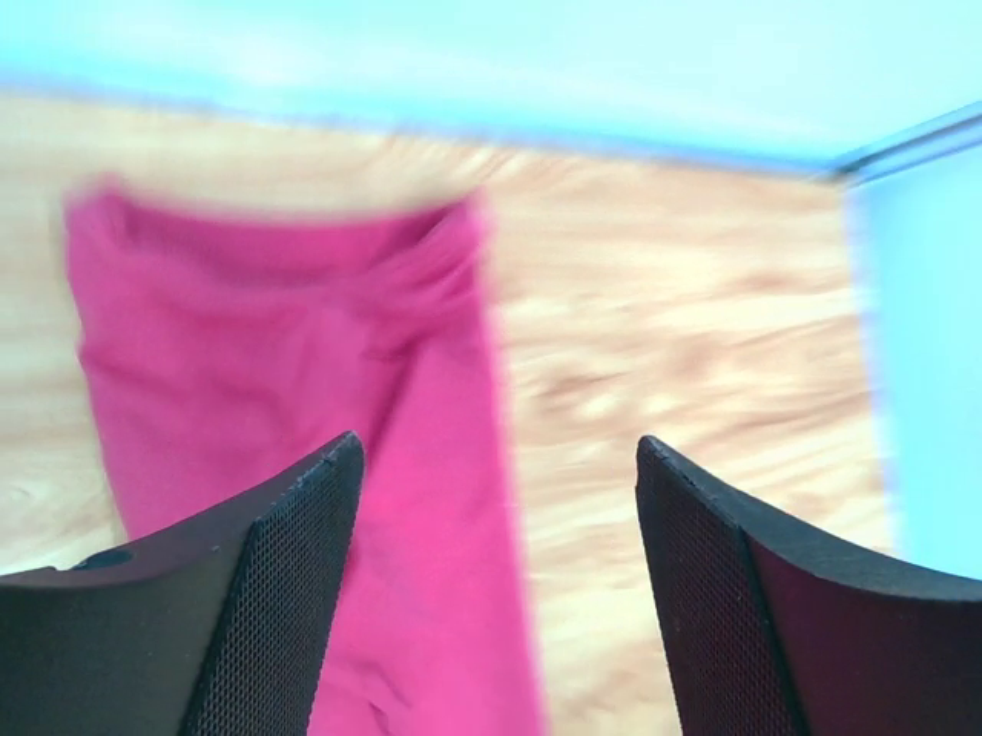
> If the hand keeps moving straight where it points, how far until the fingertips are level with the pink cloth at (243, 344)?
Options: 9 cm | 5 cm | 2 cm
9 cm
> Tell me which way, left or right, the TCP should go for the pink cloth.
Options: right | left
left
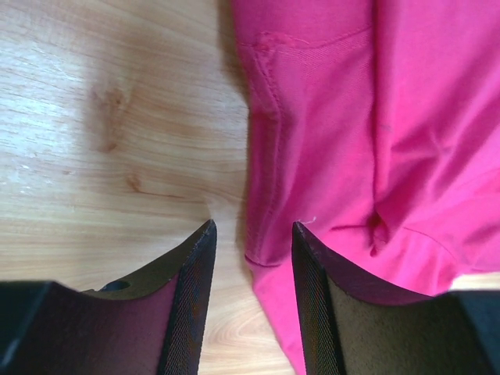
> If the hand keeps moving straight where it points, how far until the fingertips are level with the pink cloth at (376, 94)?
Options: 5 cm | 12 cm | 2 cm | 1 cm
5 cm
> Tell me which way, left or right, the TCP should go for the pink cloth.
Options: right | left
right
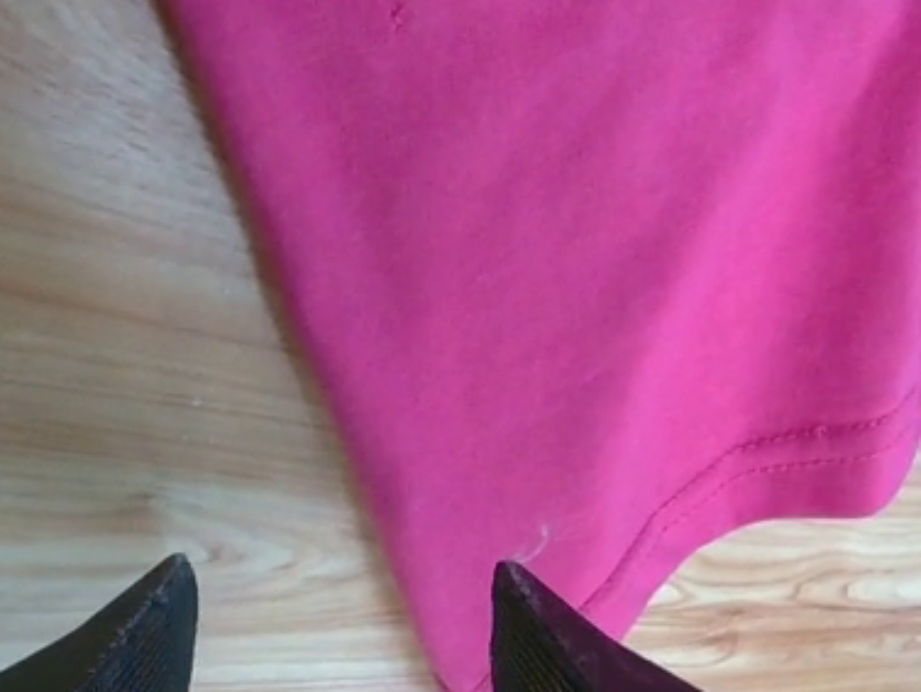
> If the hand keeps moving straight where it points, how far until the fingertips are level with the pink cloth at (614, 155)?
Options: 6 cm | 11 cm
6 cm
> Tell me which way, left or right, the TCP should go for the pink cloth.
Options: left | right
right
